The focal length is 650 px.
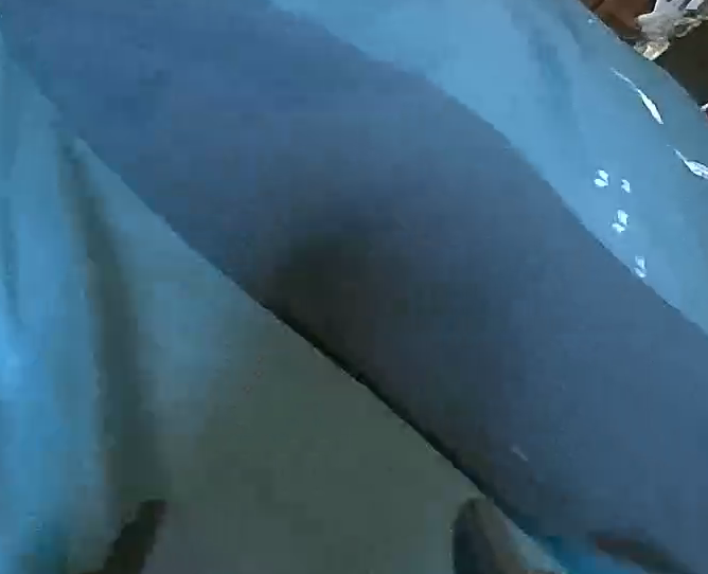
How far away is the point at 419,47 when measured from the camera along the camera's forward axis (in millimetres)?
381

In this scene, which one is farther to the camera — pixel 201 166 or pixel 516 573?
pixel 201 166

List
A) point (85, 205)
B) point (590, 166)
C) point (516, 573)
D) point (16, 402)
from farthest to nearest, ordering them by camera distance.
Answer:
point (590, 166) > point (85, 205) > point (16, 402) > point (516, 573)

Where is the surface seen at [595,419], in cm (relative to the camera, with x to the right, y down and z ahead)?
(9.5, 5.0, 24.2)

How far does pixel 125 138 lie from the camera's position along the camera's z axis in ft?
0.723

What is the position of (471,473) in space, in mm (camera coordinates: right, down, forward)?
(36, 57, 193)

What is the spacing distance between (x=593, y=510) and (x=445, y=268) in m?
0.105

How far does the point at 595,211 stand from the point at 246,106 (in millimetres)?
219

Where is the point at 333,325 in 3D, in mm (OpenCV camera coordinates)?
(-6, 12, 205)

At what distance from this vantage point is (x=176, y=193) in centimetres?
21.3

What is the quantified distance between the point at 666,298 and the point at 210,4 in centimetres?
29.5

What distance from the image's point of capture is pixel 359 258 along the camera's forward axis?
0.754ft

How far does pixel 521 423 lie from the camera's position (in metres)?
0.219

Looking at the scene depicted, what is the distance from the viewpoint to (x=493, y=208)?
297mm

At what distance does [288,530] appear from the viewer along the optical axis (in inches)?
6.02

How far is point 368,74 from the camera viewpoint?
32.0 centimetres

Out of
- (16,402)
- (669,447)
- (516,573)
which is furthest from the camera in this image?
(669,447)

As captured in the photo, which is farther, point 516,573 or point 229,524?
point 229,524

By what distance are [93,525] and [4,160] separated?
123 mm

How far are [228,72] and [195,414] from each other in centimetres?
16.4

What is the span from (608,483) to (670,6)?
5.768 feet

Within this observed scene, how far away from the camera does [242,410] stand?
169 mm

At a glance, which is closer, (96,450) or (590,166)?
(96,450)
